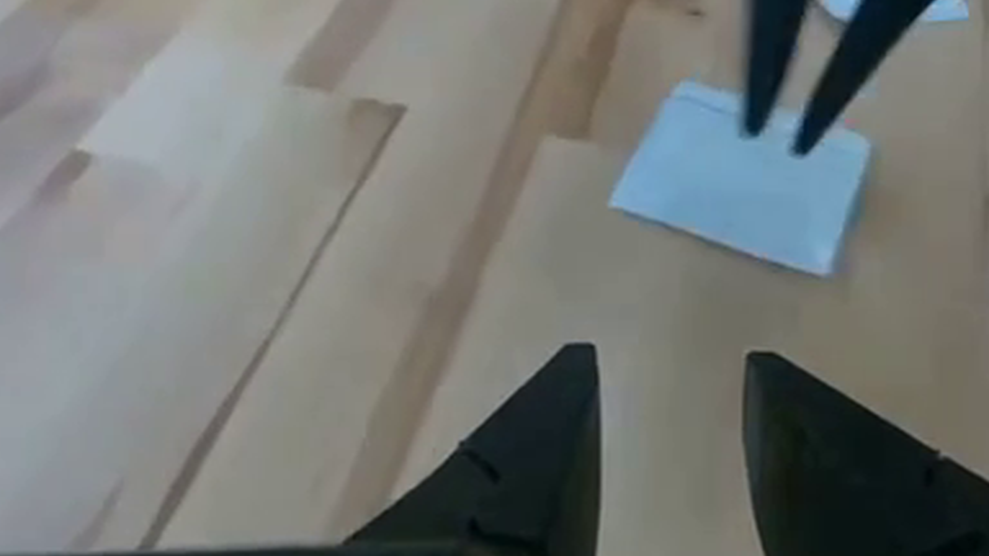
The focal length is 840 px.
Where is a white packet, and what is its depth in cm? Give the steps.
Position in the image: (740, 189)
Edge pixels: (642, 140), (859, 212)
Size in the image = √((859 - 642)² + (212 - 140)²) = 229 px
True size ≈ 6.7 cm
Distance = focal length × true size / size in the image = 840 × 6.7 / 229 = 24.6 cm
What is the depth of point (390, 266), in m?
0.221
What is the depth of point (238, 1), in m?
0.289
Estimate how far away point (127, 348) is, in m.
0.202
